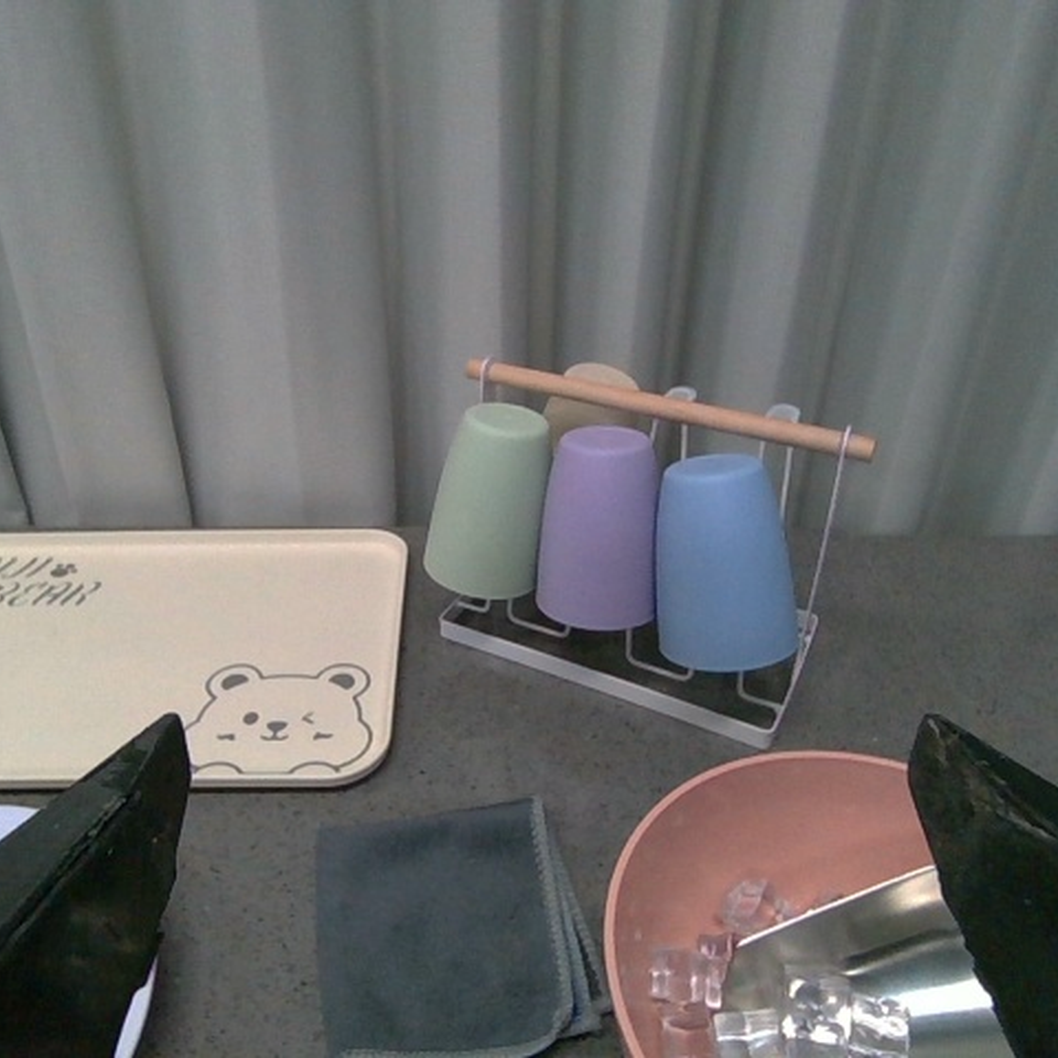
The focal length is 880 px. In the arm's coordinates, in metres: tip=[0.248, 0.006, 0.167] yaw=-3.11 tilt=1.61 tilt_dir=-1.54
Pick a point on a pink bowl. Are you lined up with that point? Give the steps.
Pink bowl: pixel (823, 825)
Where the gripper would land if lowered vertically: below the picture
Gap right in the picture ~ 0.147 m
Gap up in the picture ~ 0.205 m
Picture right, in the arm's axes = (cos(yaw), sin(yaw)) = (cos(-3.11), sin(-3.11)) = (-1.000, -0.032)
Picture up, in the arm's axes = (-sin(yaw), cos(yaw)) = (0.032, -1.000)
Move = gap right * picture right + gap up * picture up = 0.147 * (-1.000, -0.032) + 0.205 * (0.032, -1.000) = (-0.140, -0.210) m
New position = tip + move = (0.248, 0.006) + (-0.140, -0.210) = (0.108, -0.204) m
Length of the move = sqrt((-0.140)**2 + (-0.210)**2) = 0.252 m
Lined up (within 0.02 m)? 0.252 >= 0.02, so no
